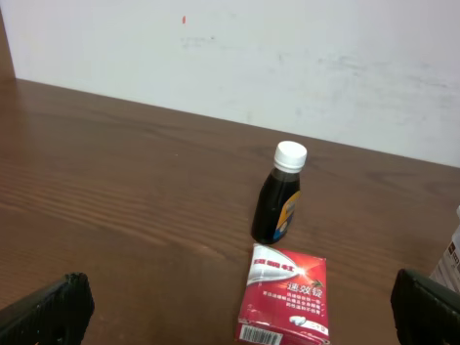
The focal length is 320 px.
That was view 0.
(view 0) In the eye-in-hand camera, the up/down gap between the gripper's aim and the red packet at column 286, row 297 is 126mm down.
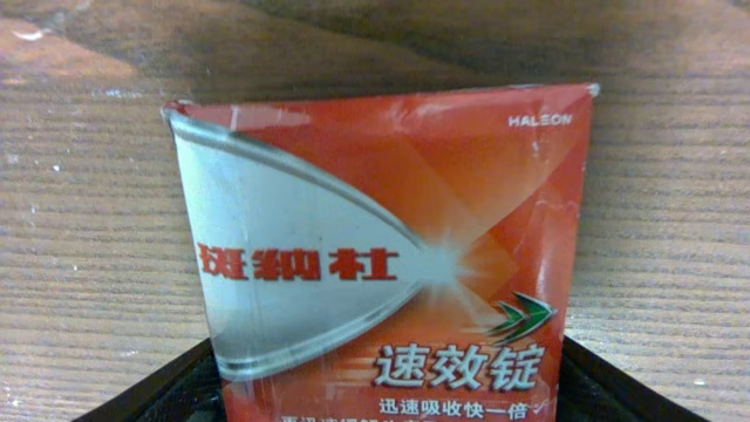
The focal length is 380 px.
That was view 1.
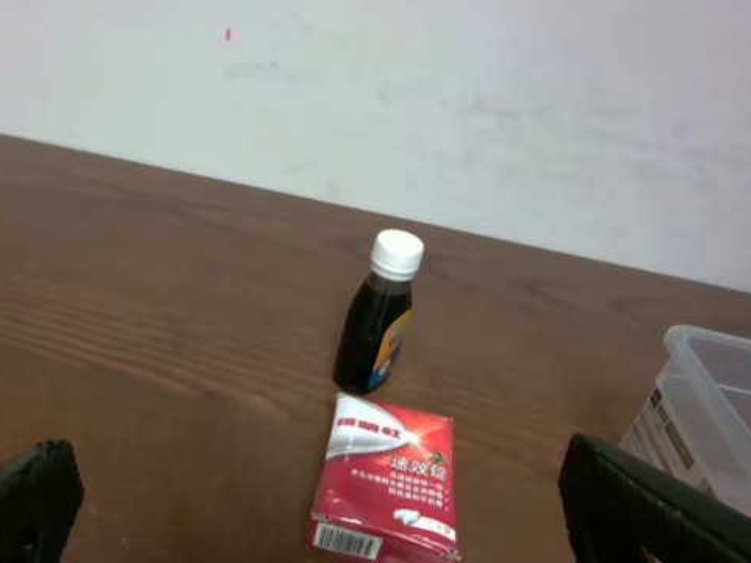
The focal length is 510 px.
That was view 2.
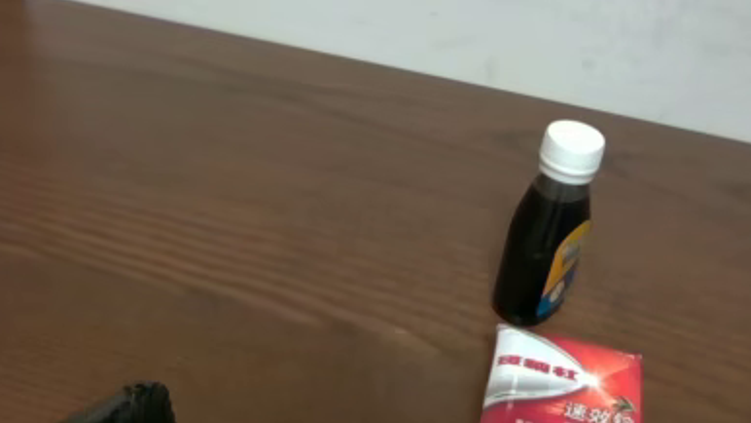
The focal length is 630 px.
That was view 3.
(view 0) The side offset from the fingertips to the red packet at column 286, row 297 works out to 41mm to the right.
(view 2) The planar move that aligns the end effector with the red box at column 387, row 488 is 39mm to the right and 127mm down.
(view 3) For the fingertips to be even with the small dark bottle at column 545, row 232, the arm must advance 208mm.
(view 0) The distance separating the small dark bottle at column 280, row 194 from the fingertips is 230mm.
